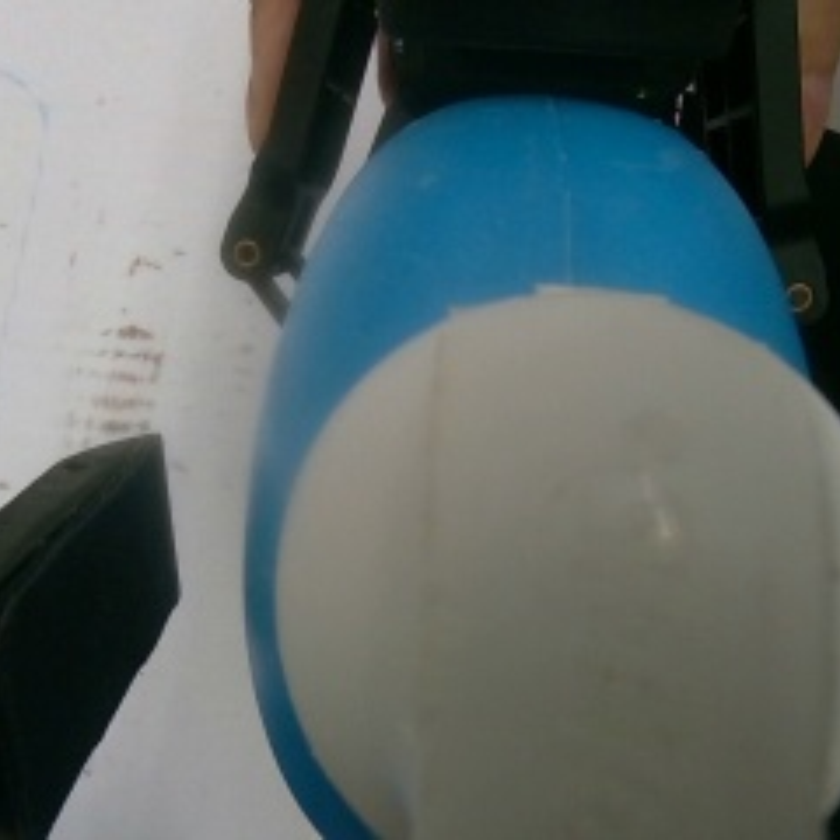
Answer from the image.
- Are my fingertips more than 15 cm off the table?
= yep
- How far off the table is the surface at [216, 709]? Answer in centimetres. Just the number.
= 0
